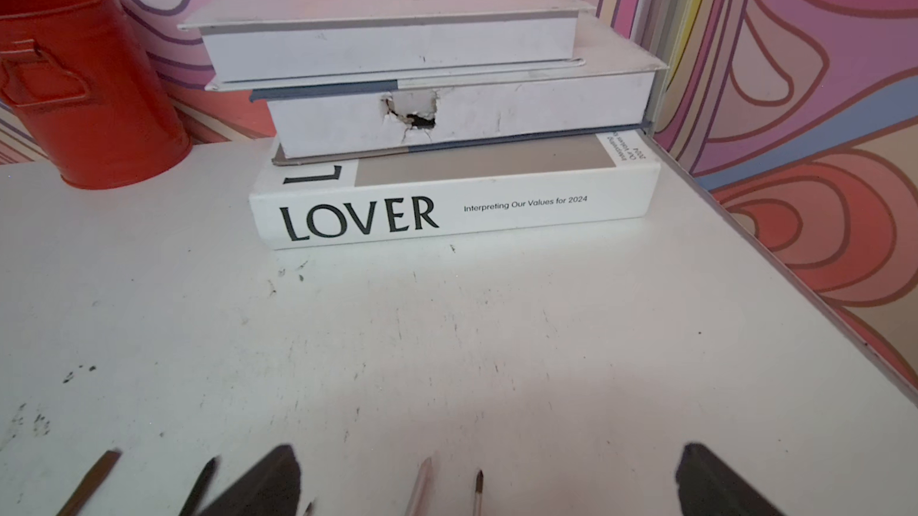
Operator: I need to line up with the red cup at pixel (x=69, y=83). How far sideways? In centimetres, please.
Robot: left by 30.0
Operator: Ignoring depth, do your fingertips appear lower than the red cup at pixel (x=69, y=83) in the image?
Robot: yes
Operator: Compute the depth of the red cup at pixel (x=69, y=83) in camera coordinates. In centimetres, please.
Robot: 27.4
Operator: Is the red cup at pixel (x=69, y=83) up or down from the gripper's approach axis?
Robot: up
